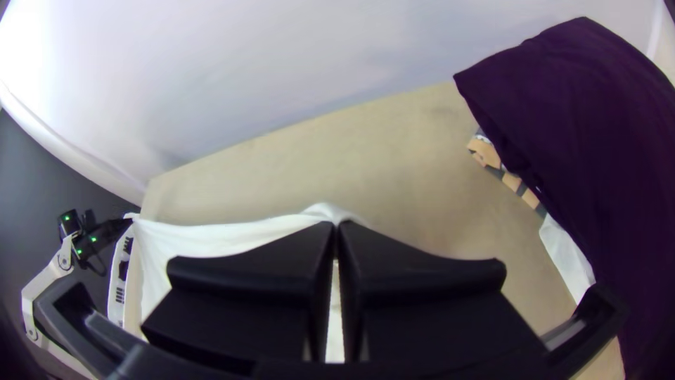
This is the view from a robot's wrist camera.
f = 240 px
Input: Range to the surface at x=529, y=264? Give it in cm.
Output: 12.9 cm
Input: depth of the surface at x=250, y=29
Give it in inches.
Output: 11.9 in
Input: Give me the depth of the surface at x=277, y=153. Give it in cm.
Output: 33.7 cm
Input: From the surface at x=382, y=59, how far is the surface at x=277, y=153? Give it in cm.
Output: 20.8 cm
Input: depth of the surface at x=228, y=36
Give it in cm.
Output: 30.8 cm
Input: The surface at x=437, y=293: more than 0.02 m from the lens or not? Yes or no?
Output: Yes
